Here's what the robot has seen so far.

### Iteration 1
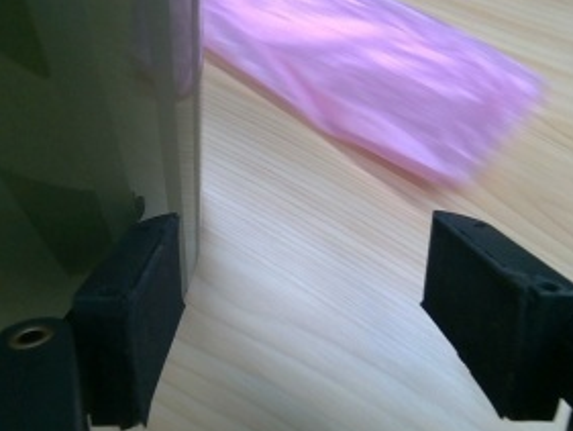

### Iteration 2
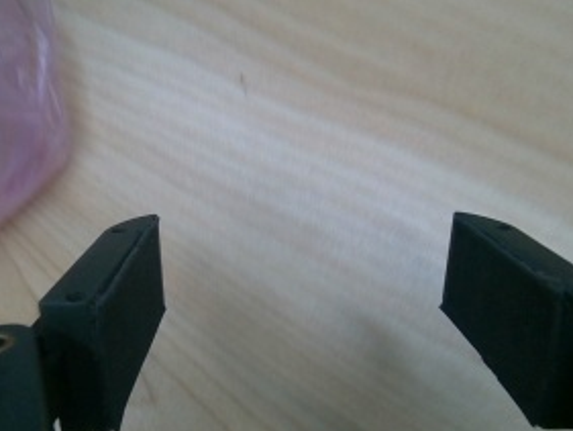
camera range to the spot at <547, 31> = 6.9 in
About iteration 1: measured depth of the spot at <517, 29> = 10.8 in
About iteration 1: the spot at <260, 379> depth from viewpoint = 5.8 in
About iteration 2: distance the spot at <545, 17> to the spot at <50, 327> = 8.0 in
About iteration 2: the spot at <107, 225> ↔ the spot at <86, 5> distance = 3.9 in
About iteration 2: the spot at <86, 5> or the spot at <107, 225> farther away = the spot at <86, 5>
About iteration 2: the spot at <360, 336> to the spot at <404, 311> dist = 0.6 in
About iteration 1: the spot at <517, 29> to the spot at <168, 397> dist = 11.1 in
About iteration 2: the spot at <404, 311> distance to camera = 5.1 in
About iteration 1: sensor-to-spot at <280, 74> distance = 9.3 in
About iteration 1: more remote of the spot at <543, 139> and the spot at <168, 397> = the spot at <543, 139>
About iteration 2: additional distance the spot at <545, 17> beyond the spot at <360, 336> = 2.2 in
